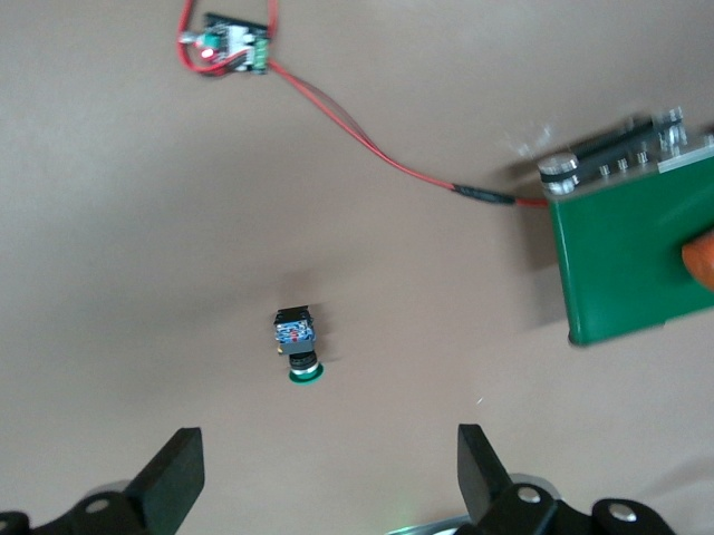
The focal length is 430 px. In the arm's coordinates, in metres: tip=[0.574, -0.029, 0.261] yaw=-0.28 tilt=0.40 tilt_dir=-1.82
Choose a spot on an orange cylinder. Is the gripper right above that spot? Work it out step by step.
Orange cylinder: at (697, 253)
Where the gripper would land: (343, 204)
Offset right in the picture ~ 0.286 m
Offset up in the picture ~ -0.022 m
Picture right, in the arm's axes = (cos(yaw), sin(yaw)) = (cos(-0.28), sin(-0.28)) = (0.961, -0.276)
Picture up, in the arm's axes = (-sin(yaw), cos(yaw)) = (0.276, 0.961)
Move = offset right * picture right + offset up * picture up = 0.286 * (0.961, -0.276) + (-0.022) * (0.276, 0.961) = (0.269, -0.100) m
Target = tip + move = (0.574, -0.029) + (0.269, -0.100) = (0.843, -0.129) m
Distance to move = sqrt(0.269**2 + (-0.100)**2) = 0.287 m
Lined up (within 0.02 m)? 0.287 >= 0.02, so no
